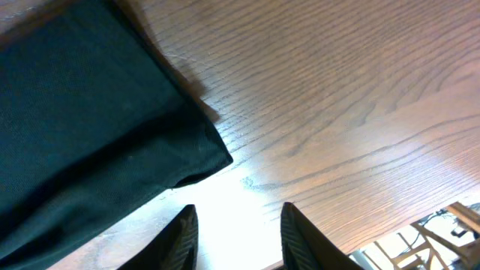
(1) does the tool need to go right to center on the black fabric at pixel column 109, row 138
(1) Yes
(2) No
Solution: (2)
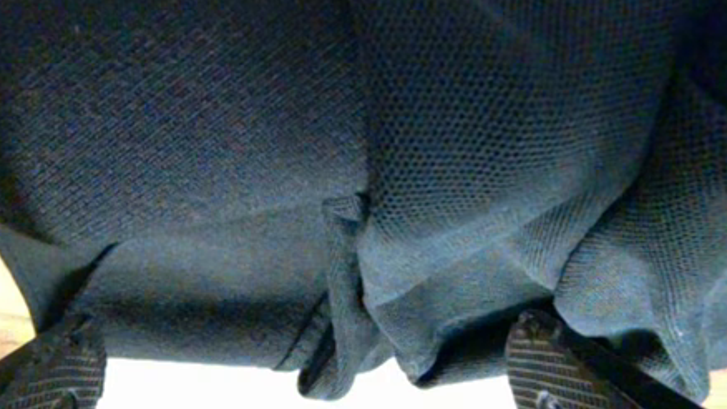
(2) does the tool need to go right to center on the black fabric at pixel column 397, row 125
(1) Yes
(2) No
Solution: (1)
